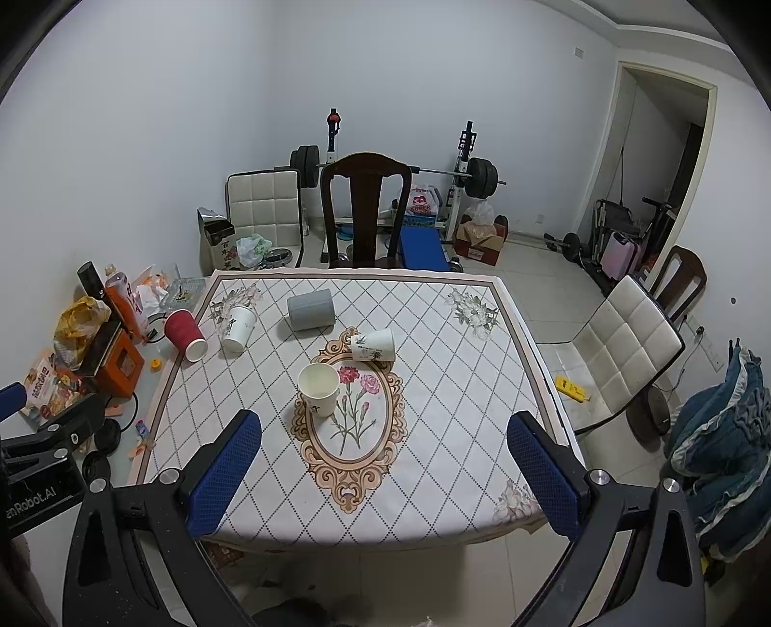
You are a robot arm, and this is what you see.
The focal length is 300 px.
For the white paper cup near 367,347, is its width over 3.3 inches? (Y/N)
N
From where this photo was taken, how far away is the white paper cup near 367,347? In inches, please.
22.9 inches
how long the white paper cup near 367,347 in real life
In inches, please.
3.4 inches
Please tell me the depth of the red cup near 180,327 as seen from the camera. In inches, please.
21.6 inches
